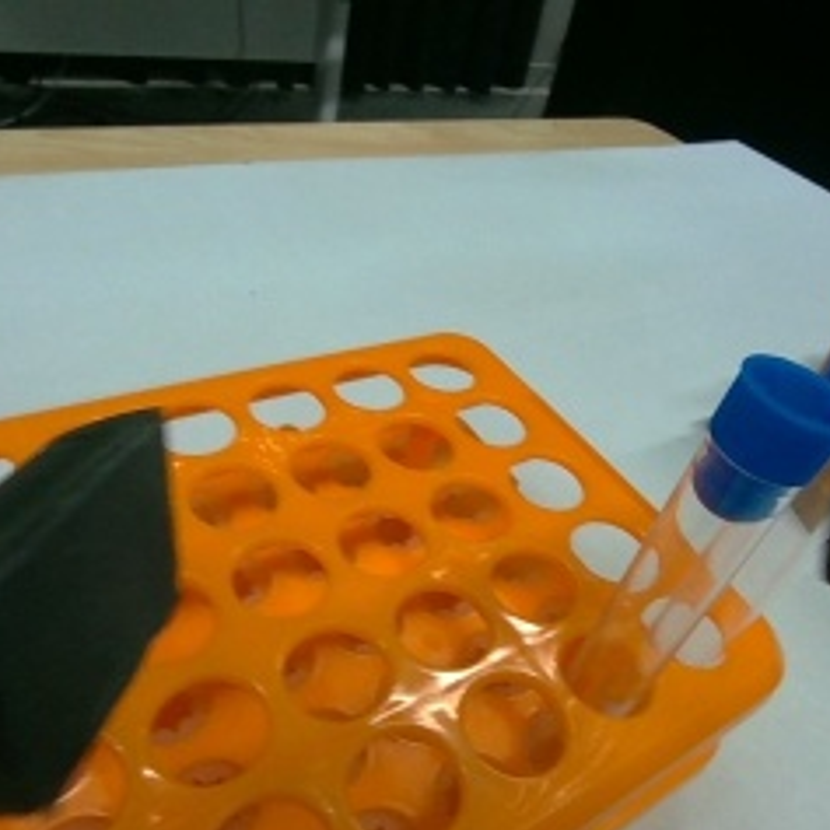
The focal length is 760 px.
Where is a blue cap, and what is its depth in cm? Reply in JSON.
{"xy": [782, 418], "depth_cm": 9.5}
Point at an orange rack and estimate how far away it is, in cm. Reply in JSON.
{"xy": [411, 527], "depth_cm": 16.1}
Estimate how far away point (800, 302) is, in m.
0.393
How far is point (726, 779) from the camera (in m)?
0.183
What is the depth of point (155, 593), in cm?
8.5
